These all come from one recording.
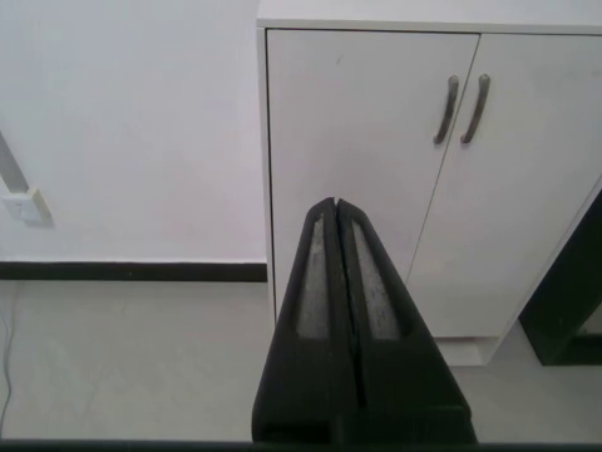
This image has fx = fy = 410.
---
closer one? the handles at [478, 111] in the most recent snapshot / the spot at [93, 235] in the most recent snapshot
the handles at [478, 111] in the most recent snapshot
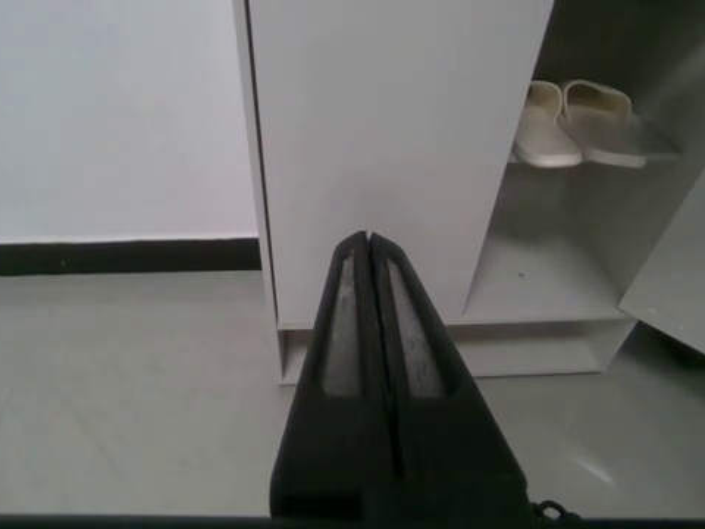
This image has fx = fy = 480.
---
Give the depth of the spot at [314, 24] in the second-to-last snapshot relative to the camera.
0.439 m
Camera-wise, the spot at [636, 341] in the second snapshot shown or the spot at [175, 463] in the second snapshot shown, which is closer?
the spot at [175, 463] in the second snapshot shown
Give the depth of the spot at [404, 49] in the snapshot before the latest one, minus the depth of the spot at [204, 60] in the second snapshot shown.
-0.186 m
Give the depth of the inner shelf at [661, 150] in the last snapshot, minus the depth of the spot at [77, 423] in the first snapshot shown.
-0.298 m
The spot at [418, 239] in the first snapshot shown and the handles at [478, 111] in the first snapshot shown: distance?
0.236 m
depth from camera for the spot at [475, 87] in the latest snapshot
0.430 m
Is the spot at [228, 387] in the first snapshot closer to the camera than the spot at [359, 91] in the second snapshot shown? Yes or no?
no
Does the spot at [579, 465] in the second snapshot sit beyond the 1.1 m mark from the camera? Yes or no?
no
